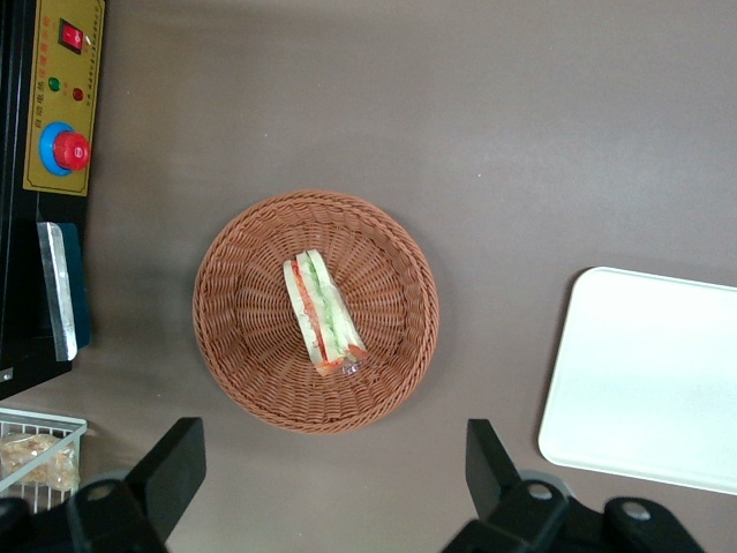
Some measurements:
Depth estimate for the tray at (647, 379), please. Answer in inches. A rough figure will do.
22in.
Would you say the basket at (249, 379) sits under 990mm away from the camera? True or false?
True.
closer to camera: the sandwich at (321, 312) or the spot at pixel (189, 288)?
The sandwich at (321, 312).
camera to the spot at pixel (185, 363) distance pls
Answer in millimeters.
595mm.
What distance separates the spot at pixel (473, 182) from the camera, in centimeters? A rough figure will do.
54cm.
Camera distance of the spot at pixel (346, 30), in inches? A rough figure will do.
21in.
